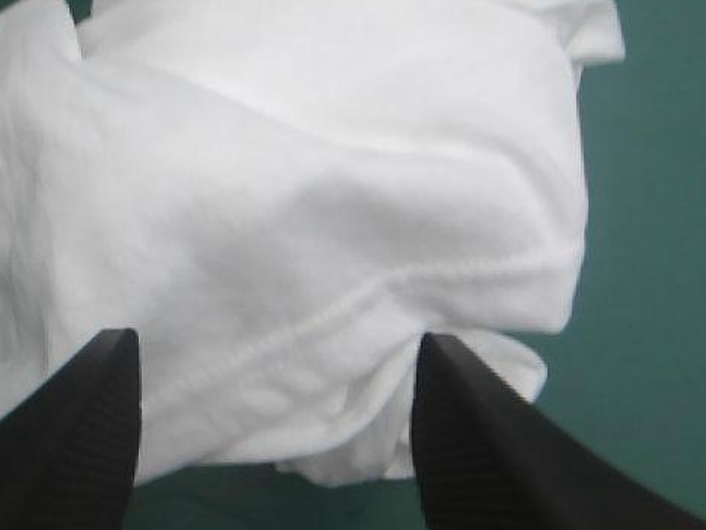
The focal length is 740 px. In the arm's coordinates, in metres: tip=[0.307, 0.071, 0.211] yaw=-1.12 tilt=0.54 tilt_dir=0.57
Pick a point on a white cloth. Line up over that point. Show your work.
White cloth: at (294, 156)
Where the gripper would land: (288, 364)
Offset right in the picture ≈ 0.002 m
Offset up in the picture ≈ 0.046 m
Picture right, in the arm's axes = (cos(yaw), sin(yaw)) = (cos(-1.12), sin(-1.12)) = (0.436, -0.900)
Picture up, in the arm's axes = (-sin(yaw), cos(yaw)) = (0.900, 0.436)
Move = offset right × picture right + offset up × picture up = 0.002 × (0.436, -0.900) + 0.046 × (0.900, 0.436) = (0.042, 0.018) m
Goal = tip + move = (0.307, 0.071) + (0.042, 0.018) = (0.349, 0.089) m
Distance to move = √(0.042² + 0.018²) = 0.046 m
Lined up before moving (within 0.02 m)? 0.046 ≥ 0.02, so no
